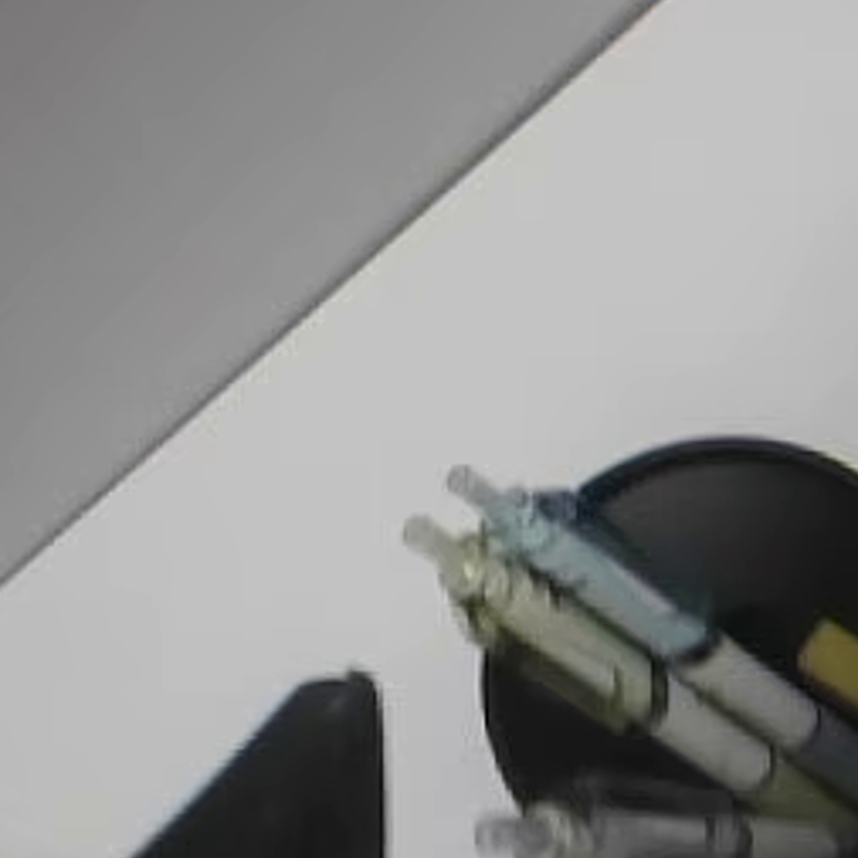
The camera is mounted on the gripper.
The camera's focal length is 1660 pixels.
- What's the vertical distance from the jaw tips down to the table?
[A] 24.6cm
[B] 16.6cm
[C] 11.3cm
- [A]
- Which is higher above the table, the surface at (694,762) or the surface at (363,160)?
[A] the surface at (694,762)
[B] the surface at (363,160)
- [A]
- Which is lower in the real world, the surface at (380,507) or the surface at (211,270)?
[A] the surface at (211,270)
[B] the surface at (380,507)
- [B]
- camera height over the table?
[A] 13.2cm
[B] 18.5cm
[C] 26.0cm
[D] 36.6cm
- [D]
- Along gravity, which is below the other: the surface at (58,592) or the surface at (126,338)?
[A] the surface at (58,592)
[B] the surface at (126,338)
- [A]
